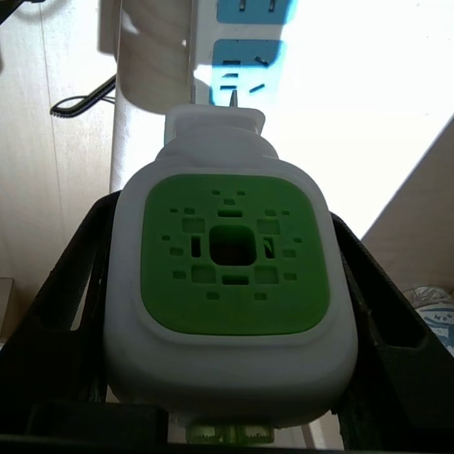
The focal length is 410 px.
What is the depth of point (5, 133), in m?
1.142
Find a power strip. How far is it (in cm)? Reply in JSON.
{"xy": [238, 54], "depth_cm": 21.8}
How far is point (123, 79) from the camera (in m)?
0.245
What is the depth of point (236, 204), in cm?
8.7
